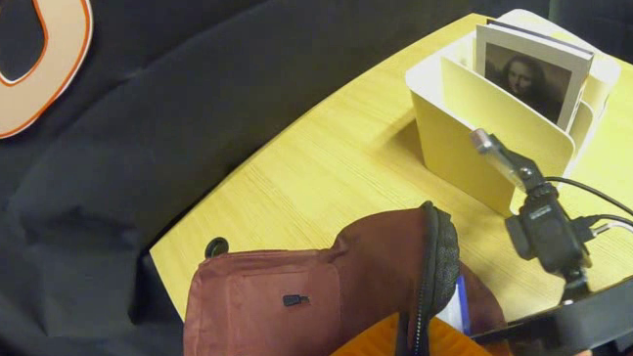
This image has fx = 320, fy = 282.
The additional distance from the camera to point <285, 22>, beyond point <181, 35>, is 9.4 cm.
The depth offset of point <366, 38> relative to point <545, 93> is 29.2 cm.
Straight-line distance, point <181, 35> to point <168, 183>: 29.6 cm.
